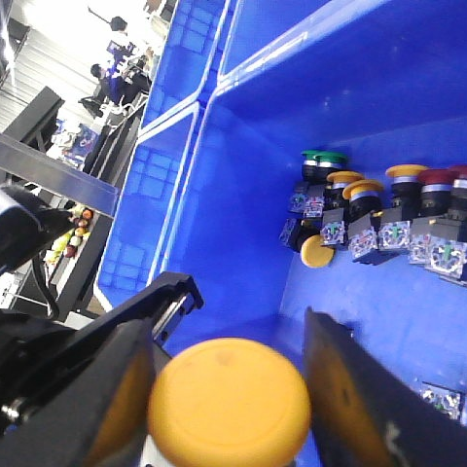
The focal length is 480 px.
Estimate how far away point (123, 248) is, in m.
0.964
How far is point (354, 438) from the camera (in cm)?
8.0
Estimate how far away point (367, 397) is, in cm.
7.7
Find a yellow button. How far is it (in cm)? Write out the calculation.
Position in the image: (230, 401)
Endpoints: (149, 402), (308, 402)
Apparent size = 308 - 149 = 159 px
Actual size ≈ 3.2 cm
Distance = focal length · actual size / apparent size = 480 · 3.2 / 159 = 9.7 cm
